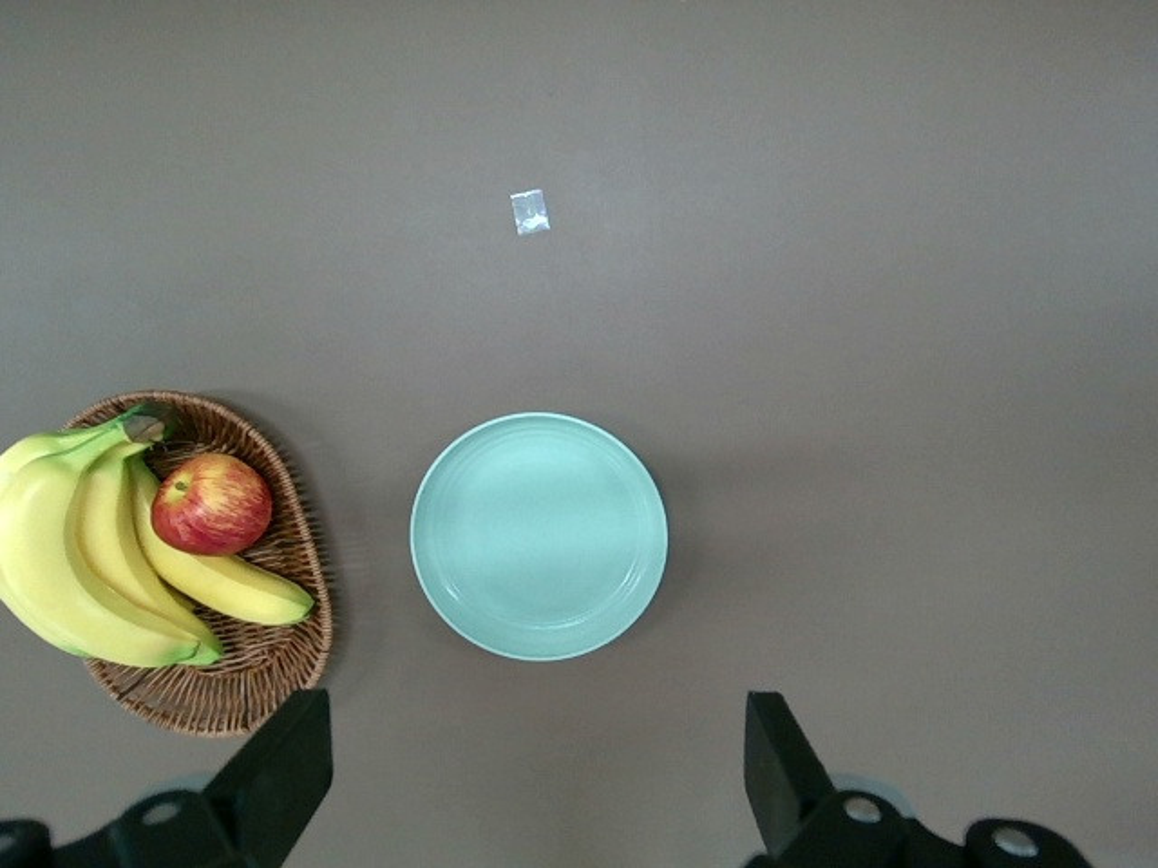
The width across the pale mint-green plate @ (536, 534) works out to 0.20 m.
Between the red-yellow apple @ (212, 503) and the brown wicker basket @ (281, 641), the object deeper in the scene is the brown wicker basket.
